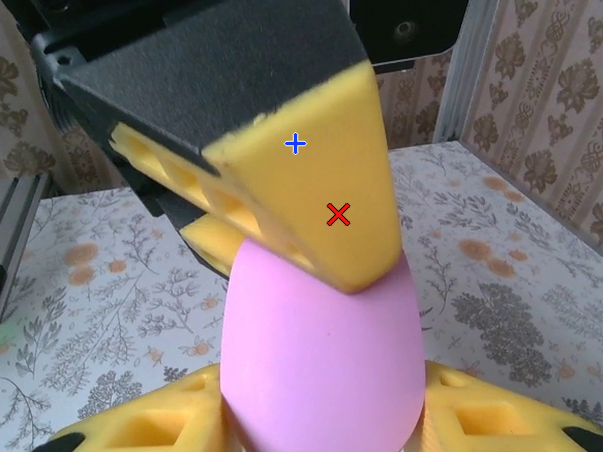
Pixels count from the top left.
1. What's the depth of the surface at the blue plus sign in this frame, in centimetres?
It's roughly 6.8 cm from the lens.
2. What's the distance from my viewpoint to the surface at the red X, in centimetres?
It's roughly 7.2 cm from the lens.
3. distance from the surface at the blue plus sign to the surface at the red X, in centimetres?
That's roughly 1.5 cm.
